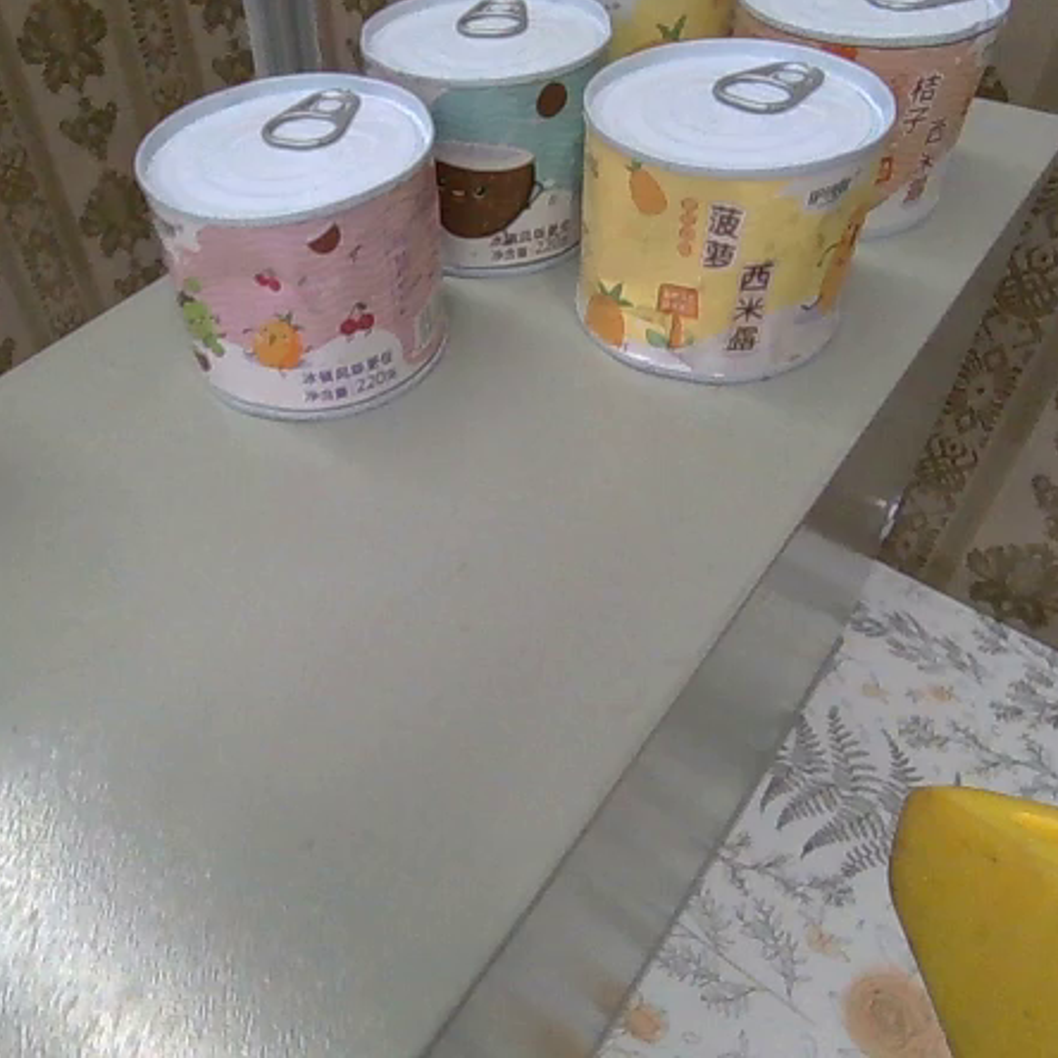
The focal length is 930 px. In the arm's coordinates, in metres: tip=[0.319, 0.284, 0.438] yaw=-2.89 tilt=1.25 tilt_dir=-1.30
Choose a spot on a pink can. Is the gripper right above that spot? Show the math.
Pink can: at (294, 237)
Where the gripper would land: (458, 1054)
Offset right in the picture ~ -0.029 m
Offset up in the picture ~ 0.149 m
Picture right, in the arm's axes = (cos(yaw), sin(yaw)) = (cos(-2.89), sin(-2.89)) = (-0.969, -0.249)
Picture up, in the arm's axes = (-sin(yaw), cos(yaw)) = (0.249, -0.969)
Move = offset right * picture right + offset up * picture up = -0.029 * (-0.969, -0.249) + 0.149 * (0.249, -0.969) = (0.065, -0.137) m
Target = tip + move = (0.319, 0.284) + (0.065, -0.137) = (0.384, 0.147) m
Distance to move = sqrt(0.065**2 + (-0.137)**2) = 0.152 m
Lined up (within 0.02 m)? 0.152 >= 0.02, so no
